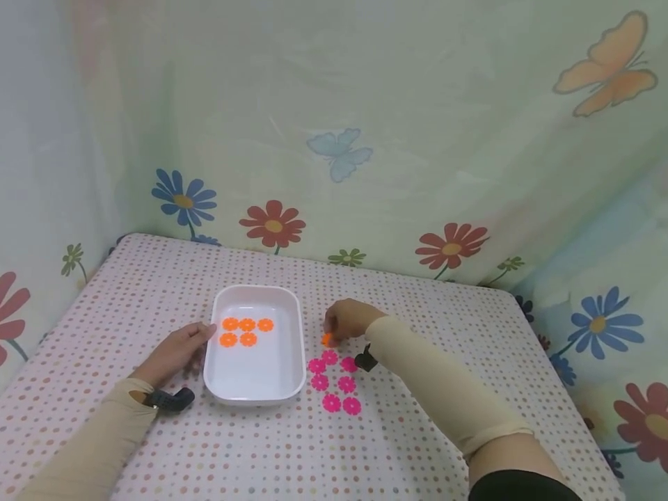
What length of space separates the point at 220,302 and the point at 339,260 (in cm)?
32.5

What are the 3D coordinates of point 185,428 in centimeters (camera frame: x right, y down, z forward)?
(-22.9, 30.7, 49.0)

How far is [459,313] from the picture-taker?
32.43 inches

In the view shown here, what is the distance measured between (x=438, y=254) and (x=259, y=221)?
1.445 ft

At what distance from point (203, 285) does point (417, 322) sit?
0.489m

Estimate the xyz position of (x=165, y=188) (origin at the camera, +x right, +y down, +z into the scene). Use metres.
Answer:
(-0.374, -0.154, 0.700)

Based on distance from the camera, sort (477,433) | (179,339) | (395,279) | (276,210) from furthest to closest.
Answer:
(395,279) > (276,210) > (179,339) > (477,433)

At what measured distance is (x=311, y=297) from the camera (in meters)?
0.756

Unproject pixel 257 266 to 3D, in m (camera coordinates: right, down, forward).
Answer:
(-0.189, 0.044, 0.793)

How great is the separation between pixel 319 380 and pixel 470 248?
490 mm

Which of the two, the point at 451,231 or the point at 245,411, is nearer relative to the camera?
the point at 245,411

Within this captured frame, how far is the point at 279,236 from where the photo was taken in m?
0.791

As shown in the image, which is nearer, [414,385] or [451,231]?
[414,385]

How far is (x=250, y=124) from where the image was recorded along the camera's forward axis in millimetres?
577

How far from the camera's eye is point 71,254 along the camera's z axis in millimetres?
575

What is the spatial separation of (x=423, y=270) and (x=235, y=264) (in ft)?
1.568

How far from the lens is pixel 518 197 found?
2.379 ft

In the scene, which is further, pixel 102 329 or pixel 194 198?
pixel 194 198

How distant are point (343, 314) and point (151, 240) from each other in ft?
1.714

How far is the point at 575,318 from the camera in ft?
2.703

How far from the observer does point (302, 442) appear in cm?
51.9

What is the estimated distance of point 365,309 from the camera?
0.604m

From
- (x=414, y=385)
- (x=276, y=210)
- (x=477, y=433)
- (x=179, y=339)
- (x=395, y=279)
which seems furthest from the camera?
(x=395, y=279)
